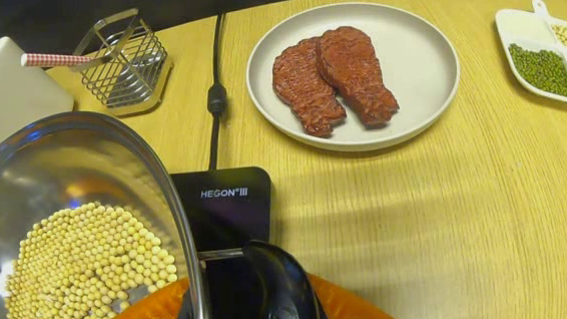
The photo places the spot at (397, 92) at a depth of 27.8 cm.
Comparing the spot at (428, 103) and the spot at (86, 3), the smaller distance from the camera belongs to the spot at (428, 103).
In terms of distance to the camera, between the spot at (475, 295) and the spot at (66, 81) the larger belongs to the spot at (66, 81).
Of the spot at (247, 125) and the spot at (399, 229), the one sitting further away is the spot at (247, 125).
